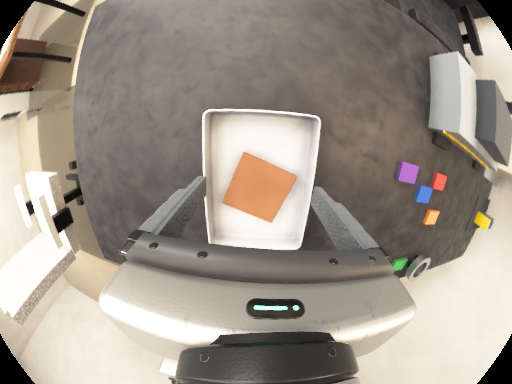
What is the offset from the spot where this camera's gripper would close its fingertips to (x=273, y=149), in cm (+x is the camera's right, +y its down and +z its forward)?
(2.2, -6.3, 5.4)

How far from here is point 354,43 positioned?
0.623 ft

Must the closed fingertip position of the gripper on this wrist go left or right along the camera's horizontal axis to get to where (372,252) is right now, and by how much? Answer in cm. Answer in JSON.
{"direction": "right", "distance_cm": 5.8}

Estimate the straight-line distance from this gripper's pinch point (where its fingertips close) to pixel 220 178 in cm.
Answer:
9.6

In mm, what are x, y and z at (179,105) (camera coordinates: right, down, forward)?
(-121, -136, 237)

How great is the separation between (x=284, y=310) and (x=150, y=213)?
1.125 ft

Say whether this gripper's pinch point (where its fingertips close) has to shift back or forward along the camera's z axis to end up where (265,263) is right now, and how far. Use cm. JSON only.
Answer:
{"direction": "back", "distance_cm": 13.9}

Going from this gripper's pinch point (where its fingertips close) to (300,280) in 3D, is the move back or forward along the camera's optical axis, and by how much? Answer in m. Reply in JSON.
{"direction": "back", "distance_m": 0.147}

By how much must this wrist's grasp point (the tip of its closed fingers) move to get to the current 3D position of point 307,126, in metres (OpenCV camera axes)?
(0.073, -0.098, 0.039)

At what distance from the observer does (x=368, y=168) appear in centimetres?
27.3

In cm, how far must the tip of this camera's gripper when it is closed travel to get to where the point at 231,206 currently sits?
9.5

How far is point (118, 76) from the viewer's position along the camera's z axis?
206 millimetres

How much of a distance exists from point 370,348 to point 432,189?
17.48 inches

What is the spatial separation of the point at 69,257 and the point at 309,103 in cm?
141.9

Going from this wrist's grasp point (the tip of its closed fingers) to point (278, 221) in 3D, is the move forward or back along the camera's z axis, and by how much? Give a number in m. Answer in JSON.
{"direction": "forward", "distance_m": 0.100}

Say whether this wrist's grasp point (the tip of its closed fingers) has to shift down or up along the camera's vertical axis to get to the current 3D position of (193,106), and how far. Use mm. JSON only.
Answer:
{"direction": "up", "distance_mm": 130}

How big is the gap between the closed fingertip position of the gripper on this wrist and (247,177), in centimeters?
6.7

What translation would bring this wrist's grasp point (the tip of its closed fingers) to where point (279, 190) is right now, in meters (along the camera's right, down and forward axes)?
(0.032, -0.001, 0.068)

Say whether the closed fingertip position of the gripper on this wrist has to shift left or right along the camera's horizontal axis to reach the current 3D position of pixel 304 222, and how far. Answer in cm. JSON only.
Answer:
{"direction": "right", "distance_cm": 7.3}

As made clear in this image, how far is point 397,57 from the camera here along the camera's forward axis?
0.614ft
